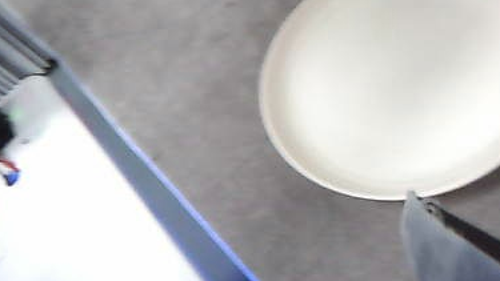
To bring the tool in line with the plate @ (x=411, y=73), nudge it right.
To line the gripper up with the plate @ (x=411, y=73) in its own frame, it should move 15 centimetres right and 7 centimetres down.
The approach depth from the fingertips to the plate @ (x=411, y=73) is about 30 centimetres.
